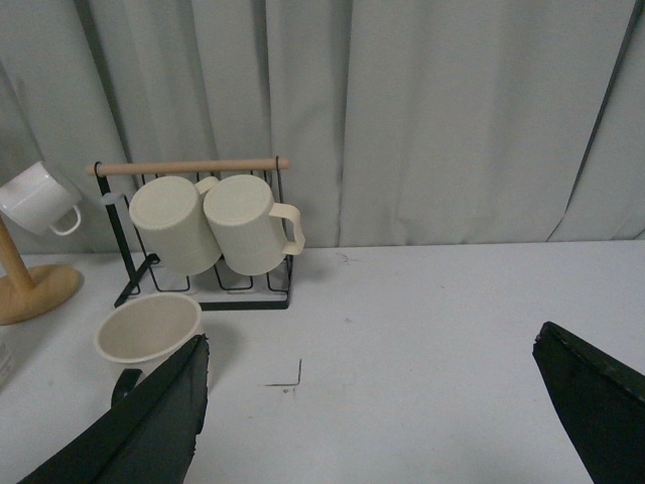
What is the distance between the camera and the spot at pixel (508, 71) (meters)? 0.473
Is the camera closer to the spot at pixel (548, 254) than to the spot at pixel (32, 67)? no
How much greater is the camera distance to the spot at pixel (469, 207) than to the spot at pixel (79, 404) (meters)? 0.188
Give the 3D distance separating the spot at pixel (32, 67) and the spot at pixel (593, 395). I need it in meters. 0.615
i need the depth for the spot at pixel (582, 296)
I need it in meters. 0.521
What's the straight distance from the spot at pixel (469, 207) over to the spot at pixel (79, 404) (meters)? 0.541
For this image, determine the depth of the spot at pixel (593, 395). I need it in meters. 0.078
